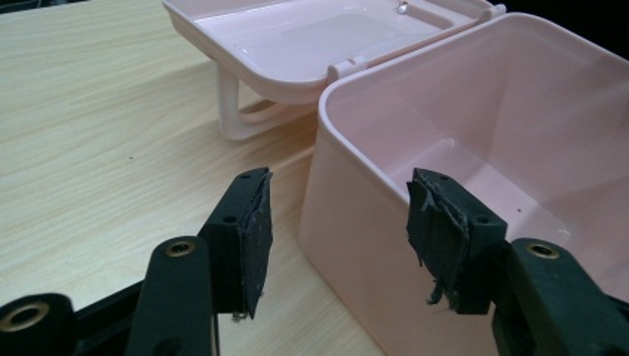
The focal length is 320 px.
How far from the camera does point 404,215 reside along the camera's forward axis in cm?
11.1

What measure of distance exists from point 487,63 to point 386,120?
0.356 feet

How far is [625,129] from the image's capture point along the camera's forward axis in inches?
8.72

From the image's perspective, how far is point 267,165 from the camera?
10.89 inches

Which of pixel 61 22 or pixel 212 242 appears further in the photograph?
pixel 61 22

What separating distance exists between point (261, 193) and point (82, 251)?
0.19 metres

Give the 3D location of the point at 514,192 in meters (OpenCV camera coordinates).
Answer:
(0.183, 0.013, 0.293)

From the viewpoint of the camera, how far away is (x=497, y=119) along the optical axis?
0.935ft

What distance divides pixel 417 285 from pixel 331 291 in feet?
0.30

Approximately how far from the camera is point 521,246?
0.07m

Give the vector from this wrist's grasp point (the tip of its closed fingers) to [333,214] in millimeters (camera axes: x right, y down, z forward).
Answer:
(0, 11, 51)

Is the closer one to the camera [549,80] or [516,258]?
[516,258]

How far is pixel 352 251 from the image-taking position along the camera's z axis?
168 mm

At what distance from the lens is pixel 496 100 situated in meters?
0.28

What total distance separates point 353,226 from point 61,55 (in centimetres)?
35.3

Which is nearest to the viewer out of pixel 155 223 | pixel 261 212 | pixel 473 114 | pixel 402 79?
pixel 261 212

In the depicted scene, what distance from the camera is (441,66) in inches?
8.34

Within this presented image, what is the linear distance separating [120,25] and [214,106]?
175 millimetres

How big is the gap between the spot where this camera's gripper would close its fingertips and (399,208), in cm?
2.1

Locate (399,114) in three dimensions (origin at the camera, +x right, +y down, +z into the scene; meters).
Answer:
(0.059, -0.044, 0.223)

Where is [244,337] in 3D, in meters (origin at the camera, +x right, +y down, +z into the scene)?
(-0.043, 0.097, 0.194)

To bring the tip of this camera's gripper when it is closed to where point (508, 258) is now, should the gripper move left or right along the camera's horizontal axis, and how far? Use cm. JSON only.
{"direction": "right", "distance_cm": 3.3}

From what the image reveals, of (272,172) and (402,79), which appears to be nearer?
(402,79)

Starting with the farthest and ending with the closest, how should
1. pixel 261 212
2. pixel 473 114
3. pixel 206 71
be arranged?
1. pixel 206 71
2. pixel 473 114
3. pixel 261 212

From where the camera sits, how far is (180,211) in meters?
0.24

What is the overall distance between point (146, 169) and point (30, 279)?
99 mm

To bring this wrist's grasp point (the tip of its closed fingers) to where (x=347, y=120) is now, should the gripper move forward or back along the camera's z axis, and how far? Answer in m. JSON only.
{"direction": "forward", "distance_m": 0.066}
